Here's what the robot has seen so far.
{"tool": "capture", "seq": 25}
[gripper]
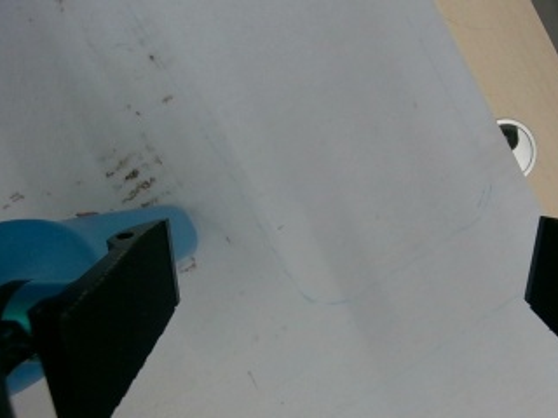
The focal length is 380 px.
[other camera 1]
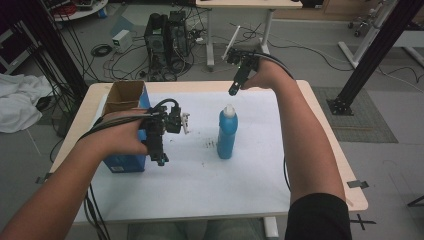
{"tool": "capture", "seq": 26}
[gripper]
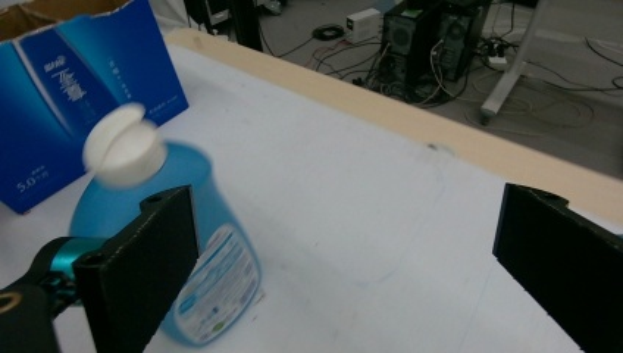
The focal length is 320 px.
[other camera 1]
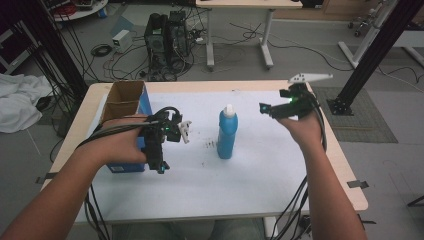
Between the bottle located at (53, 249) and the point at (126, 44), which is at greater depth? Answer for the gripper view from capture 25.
The point at (126, 44).
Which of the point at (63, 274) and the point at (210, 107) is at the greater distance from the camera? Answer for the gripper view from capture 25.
The point at (210, 107).
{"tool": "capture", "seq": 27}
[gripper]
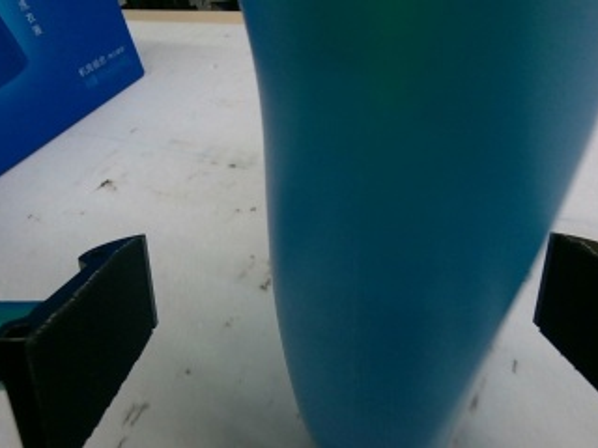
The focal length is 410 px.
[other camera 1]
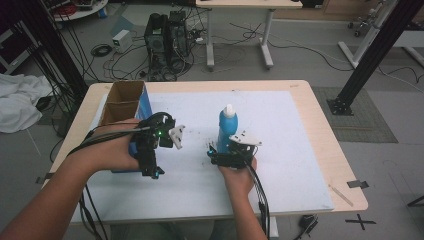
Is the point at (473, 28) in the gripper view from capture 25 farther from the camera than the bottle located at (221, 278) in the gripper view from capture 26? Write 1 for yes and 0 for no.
1
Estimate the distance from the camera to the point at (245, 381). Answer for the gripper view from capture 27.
0.142m.
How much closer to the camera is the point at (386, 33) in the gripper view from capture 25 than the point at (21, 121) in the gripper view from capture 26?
0.048m.
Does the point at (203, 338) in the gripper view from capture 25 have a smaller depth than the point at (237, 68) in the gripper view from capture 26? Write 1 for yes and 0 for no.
1
